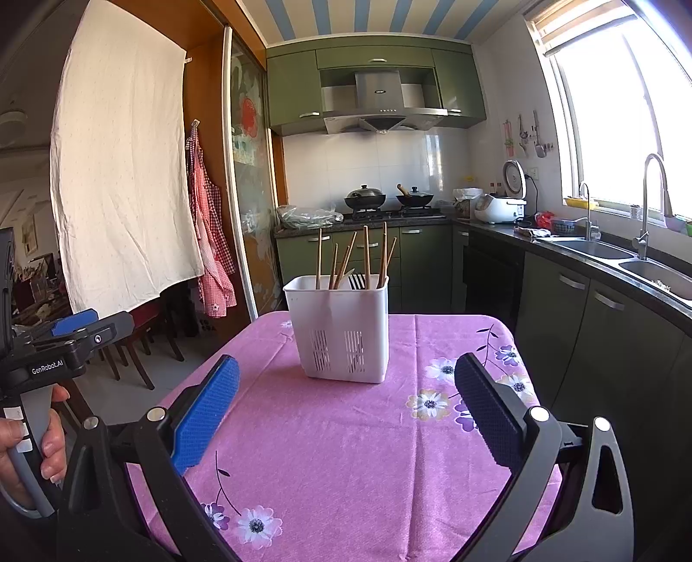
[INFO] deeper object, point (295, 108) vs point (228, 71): Point (295, 108).
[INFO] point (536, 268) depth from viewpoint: 86cm.
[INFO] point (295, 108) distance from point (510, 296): 192cm.
